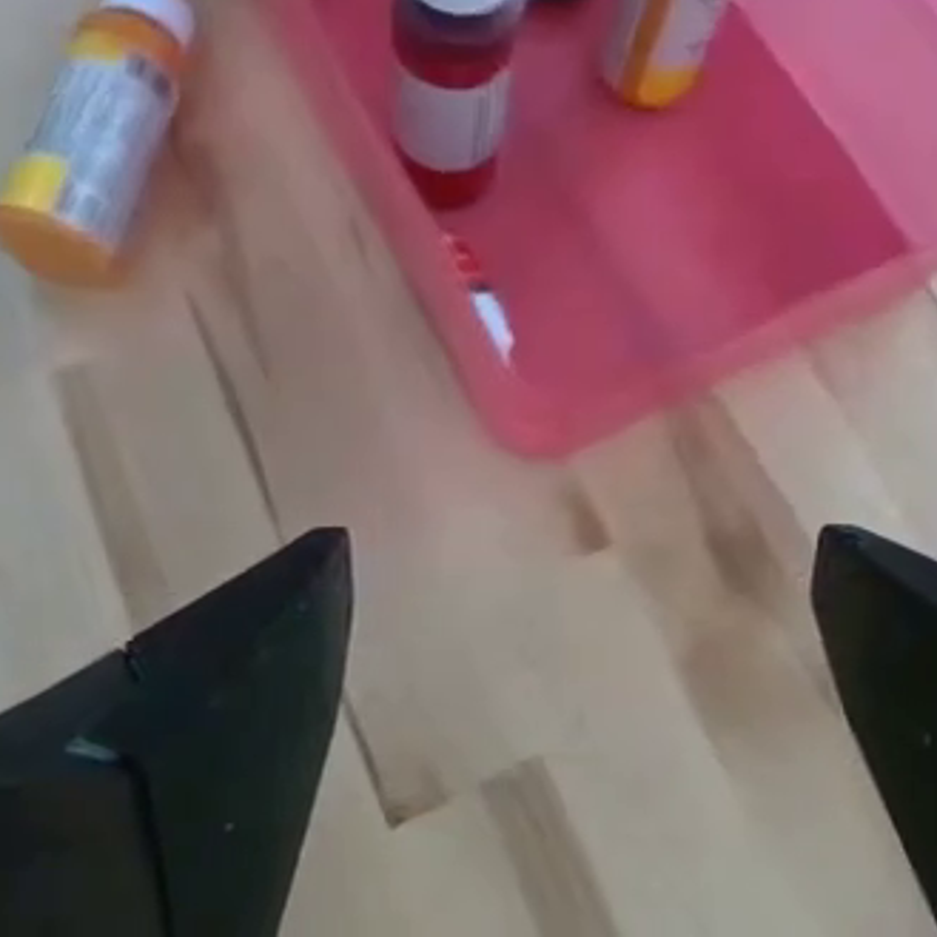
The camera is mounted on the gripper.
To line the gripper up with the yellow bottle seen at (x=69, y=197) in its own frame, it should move 135mm to the left and 24mm up.
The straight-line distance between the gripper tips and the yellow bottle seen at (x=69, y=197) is 214mm.
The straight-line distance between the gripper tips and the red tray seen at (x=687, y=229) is 226mm.
